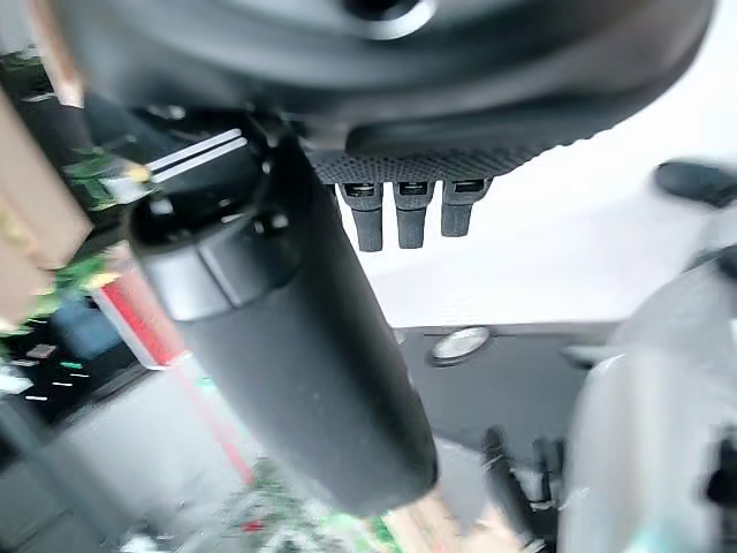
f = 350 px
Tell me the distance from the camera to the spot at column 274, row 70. 44mm.
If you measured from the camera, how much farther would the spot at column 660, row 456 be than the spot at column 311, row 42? 167mm.
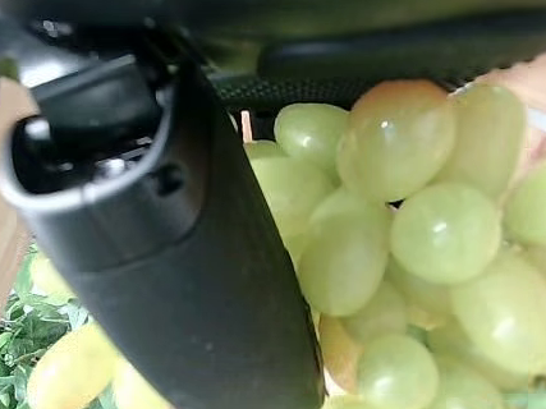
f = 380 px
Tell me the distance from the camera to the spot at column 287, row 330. 78mm.
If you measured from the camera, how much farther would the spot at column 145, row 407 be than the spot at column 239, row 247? 51mm.
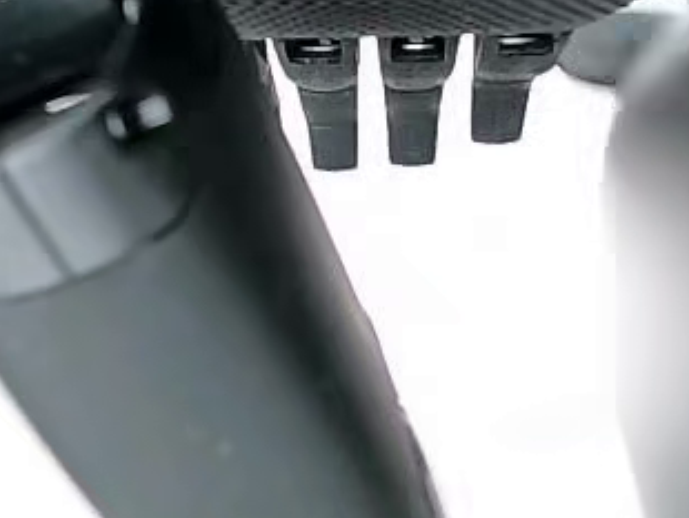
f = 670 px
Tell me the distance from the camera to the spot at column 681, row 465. 161mm.
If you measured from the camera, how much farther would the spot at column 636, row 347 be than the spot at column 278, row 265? 56mm.
